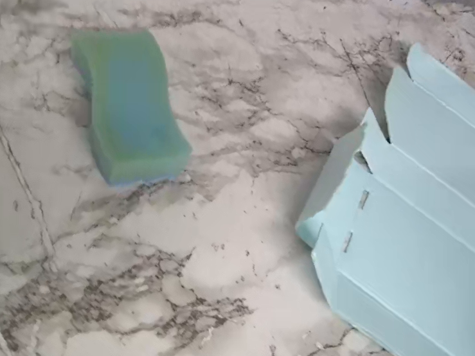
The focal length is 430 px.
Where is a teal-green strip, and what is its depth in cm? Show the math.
Pixel: (135, 109)
Edge pixels: (114, 30), (148, 184)
Span in pixels = sqrt((148 - 114)^2 + (184 - 30)^2) = 158 px
Real span: about 11.3 cm
Depth = focal length * real span / span in pixels = 430 * 11.3 / 158 = 30.8 cm
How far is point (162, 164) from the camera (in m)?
0.305
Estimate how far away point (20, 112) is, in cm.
31.4
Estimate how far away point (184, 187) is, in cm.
32.8
